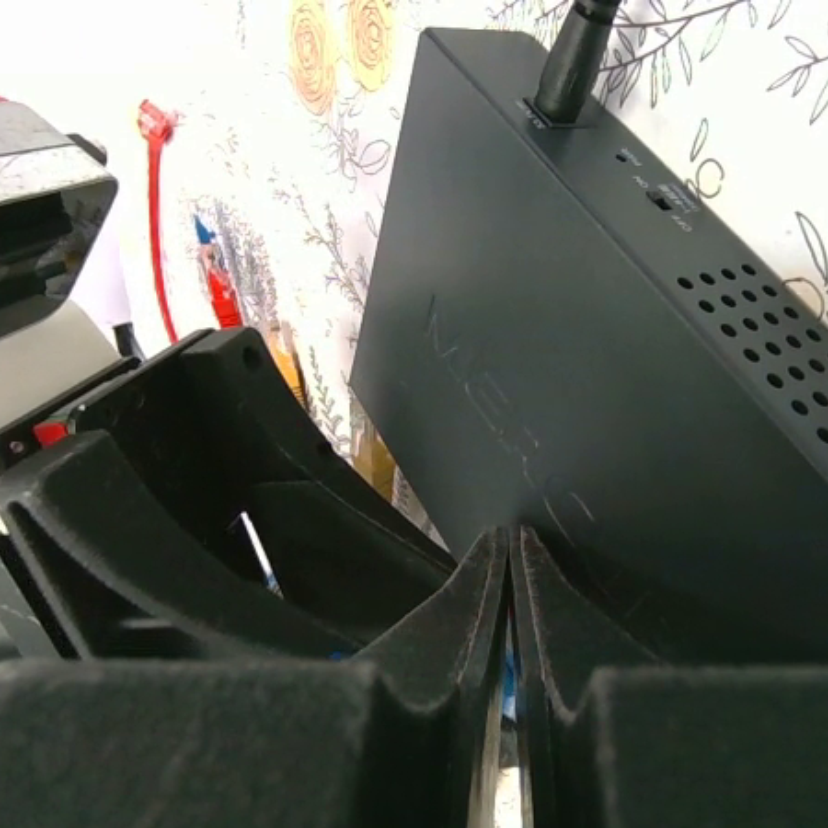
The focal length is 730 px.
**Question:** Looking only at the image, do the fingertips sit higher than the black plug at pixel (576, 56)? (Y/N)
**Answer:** N

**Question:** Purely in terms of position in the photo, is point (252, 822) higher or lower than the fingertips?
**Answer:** lower

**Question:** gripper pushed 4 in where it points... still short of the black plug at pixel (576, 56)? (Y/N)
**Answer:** N

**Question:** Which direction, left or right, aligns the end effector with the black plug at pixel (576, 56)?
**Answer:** right

